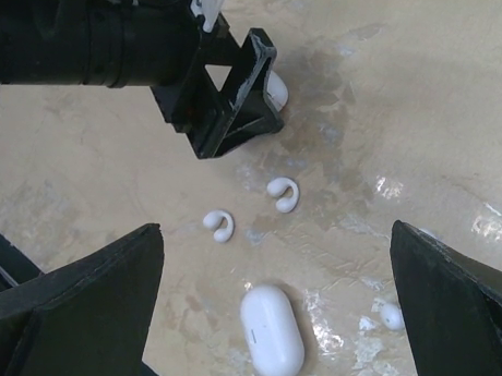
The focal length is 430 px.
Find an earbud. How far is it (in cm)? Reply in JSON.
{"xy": [278, 184], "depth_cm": 33.4}
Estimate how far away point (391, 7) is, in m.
0.342
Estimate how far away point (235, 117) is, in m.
0.280
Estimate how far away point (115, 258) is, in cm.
10.5
